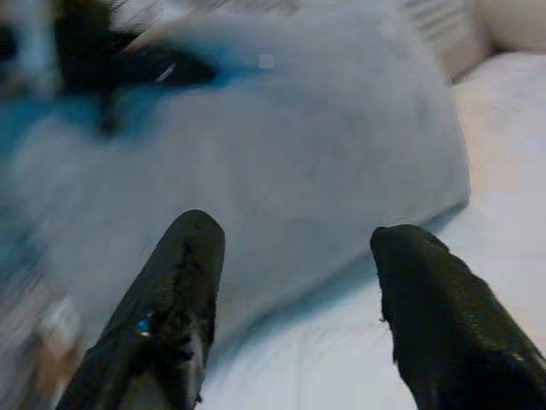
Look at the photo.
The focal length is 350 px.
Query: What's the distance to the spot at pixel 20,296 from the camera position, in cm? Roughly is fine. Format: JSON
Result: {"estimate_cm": 27}
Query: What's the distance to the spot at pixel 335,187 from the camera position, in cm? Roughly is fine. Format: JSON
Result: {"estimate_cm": 29}
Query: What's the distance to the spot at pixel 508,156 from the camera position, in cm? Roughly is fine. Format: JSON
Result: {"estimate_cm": 48}
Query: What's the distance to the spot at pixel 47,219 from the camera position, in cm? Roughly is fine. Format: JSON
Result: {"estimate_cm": 25}
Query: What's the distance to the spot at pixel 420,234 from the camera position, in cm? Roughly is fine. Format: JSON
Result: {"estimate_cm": 9}
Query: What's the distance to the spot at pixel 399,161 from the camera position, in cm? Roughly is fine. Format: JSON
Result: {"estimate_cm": 32}
